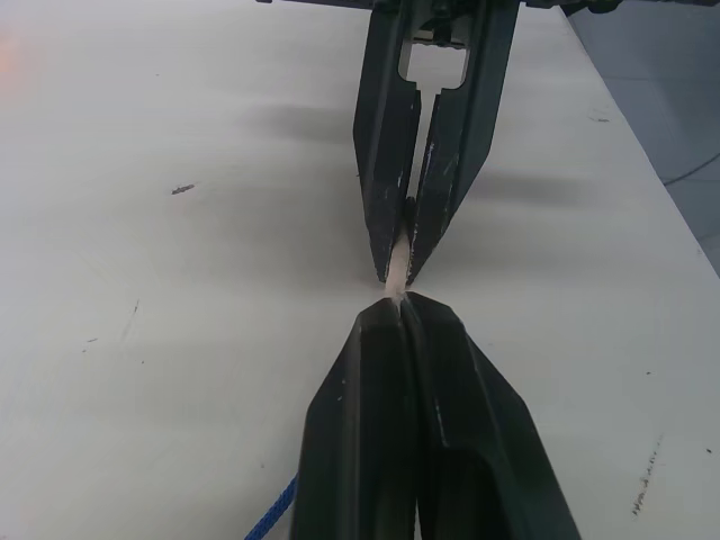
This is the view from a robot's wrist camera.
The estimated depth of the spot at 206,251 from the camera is 13.4cm.
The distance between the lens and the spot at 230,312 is 12.1cm.
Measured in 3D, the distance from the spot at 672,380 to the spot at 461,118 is 8.4cm.
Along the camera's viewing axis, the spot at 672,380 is 11.1cm out.
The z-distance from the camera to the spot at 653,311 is 12.3cm.
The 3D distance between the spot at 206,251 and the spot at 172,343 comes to 3.1cm.
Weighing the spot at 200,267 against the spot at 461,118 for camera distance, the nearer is the spot at 461,118.
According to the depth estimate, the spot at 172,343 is 11.6cm from the camera.
